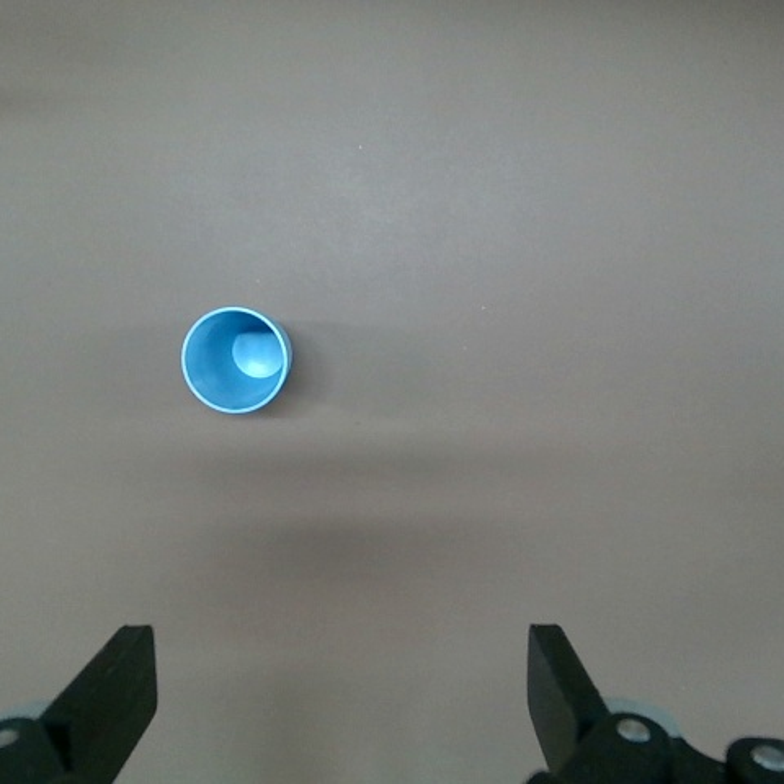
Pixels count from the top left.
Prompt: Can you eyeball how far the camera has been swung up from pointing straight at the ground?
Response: 9 degrees

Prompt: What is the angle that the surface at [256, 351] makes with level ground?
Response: 2 degrees

